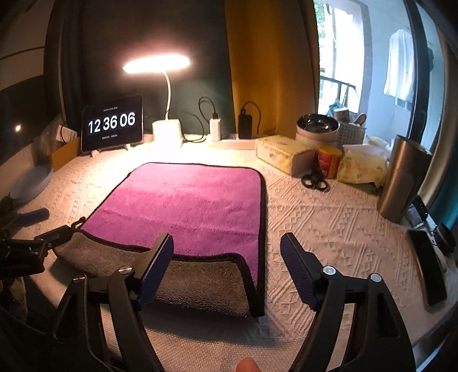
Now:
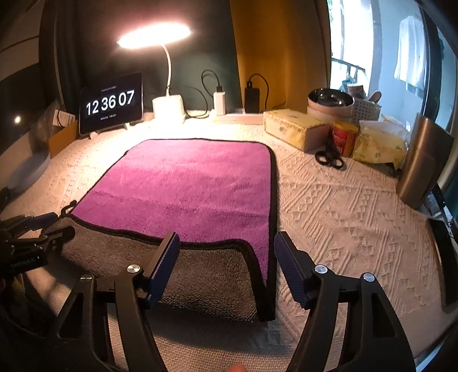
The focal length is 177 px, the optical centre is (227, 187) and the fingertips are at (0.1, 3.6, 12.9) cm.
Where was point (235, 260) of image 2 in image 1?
[230, 270]
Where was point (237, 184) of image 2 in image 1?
[231, 207]
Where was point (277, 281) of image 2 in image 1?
[266, 286]
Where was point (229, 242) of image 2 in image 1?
[226, 255]
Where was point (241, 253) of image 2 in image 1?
[236, 263]
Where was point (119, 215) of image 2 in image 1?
[129, 233]
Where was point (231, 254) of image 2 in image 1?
[227, 265]
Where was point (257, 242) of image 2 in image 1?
[248, 256]
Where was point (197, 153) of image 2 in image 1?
[195, 178]
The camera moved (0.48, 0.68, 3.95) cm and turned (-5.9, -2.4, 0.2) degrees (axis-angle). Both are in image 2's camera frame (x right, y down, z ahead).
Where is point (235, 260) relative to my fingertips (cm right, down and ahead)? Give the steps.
Match in image 1: (230, 270)
Lens distortion: too large to triangulate
Depth: about 13.8 cm
Right of the camera: about 0.7 cm
Down from the camera: about 6.1 cm
From the fingertips = (right, down, depth) - fingertips = (0.7, 6.1, 13.8) - (0.1, 3.6, 12.9) = (0.6, 2.5, 0.9) cm
Would closing now pinch that exact spot? no
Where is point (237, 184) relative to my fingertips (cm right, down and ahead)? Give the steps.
Match in image 1: (231, 207)
Lens distortion: small
With the camera's turn undone = (231, 207) rotated by (5.9, 2.4, -0.2) degrees = (238, 189)
Shift in y = 189 - 184 = 5 px, too small to triangulate
Depth: about 24.0 cm
Right of the camera = (x - centre x) * depth / focal length = (237 - 227) * 24.0 / 177 = 1.4 cm
Down from the camera = (y - centre y) * depth / focal length = (184 - 187) * 24.0 / 177 = -0.4 cm
From the fingertips = (right, down, depth) - fingertips = (1.4, -0.4, 24.0) - (0.1, 3.6, 12.9) = (1.3, -4.0, 11.1) cm
Would closing now pinch that exact spot? no
